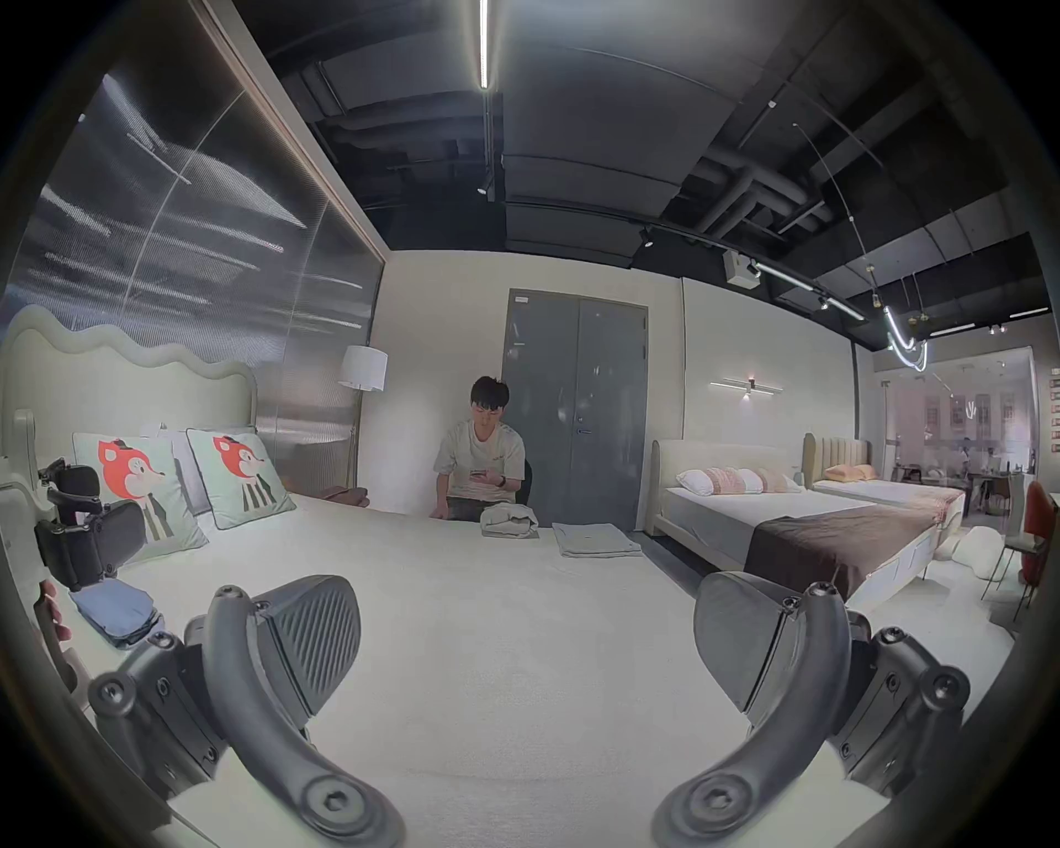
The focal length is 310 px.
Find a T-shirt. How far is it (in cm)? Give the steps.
Location: (461, 455)
Opposite edges: (437, 456), (524, 465)
Size in pixels = √((524 − 437)² + (465 − 456)²) = 87 px
Actual size ≈ 48.7 cm
Depth = focal length × actual size ÷ size in pixels = 310 × 48.7 ÷ 87 = 173.5 cm
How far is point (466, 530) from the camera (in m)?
1.18
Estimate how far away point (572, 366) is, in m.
2.93
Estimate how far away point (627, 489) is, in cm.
294.8
